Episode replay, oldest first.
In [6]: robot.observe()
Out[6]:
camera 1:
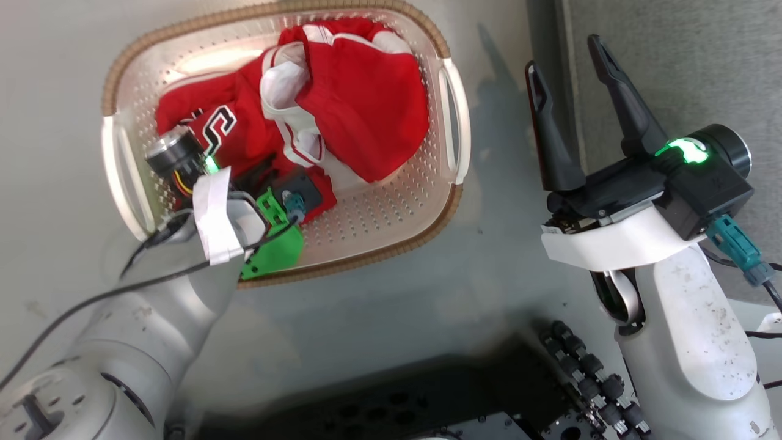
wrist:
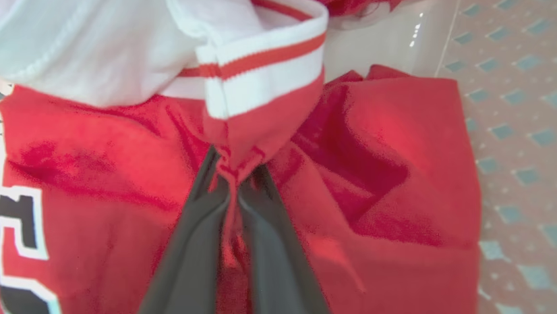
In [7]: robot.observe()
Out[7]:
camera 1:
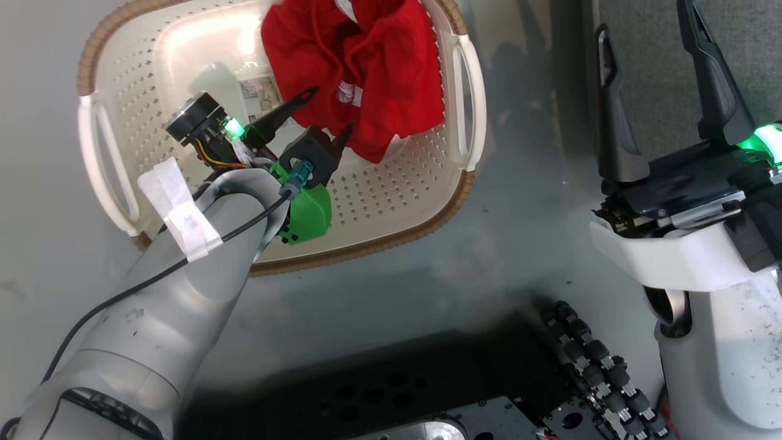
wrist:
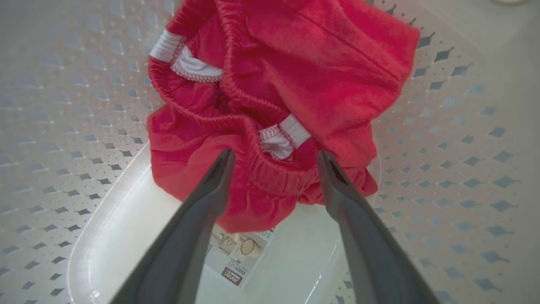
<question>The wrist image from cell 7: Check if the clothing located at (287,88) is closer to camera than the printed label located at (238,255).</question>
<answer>yes</answer>
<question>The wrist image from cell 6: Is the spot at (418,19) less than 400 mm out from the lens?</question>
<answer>yes</answer>
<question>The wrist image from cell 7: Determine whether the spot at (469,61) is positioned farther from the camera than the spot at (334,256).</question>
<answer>no</answer>
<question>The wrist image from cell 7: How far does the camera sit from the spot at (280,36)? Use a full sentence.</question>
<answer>The spot at (280,36) lies at roughly 119 mm from the camera.</answer>
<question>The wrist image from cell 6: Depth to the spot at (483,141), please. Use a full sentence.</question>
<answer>Relative to the camera, the spot at (483,141) sits at a depth of 149 mm.</answer>
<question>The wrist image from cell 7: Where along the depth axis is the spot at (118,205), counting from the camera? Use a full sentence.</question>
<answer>Measured from the camera, the spot at (118,205) is 157 mm away.</answer>
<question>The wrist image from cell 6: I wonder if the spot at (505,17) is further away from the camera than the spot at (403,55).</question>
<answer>no</answer>
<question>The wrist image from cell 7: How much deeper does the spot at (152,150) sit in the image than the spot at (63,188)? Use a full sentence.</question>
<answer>Taking the spot at (63,188) as the reference, the spot at (152,150) is farther away by 39 mm.</answer>
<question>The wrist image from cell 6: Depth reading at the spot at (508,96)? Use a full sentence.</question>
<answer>The depth of the spot at (508,96) is 143 mm.</answer>
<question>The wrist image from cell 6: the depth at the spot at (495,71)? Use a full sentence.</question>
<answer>Seen from the camera, the spot at (495,71) lies at a depth of 152 mm.</answer>
